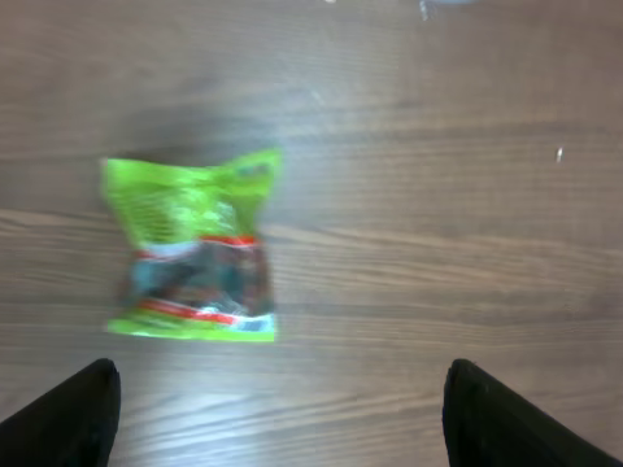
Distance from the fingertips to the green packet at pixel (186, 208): twenty-three centimetres.
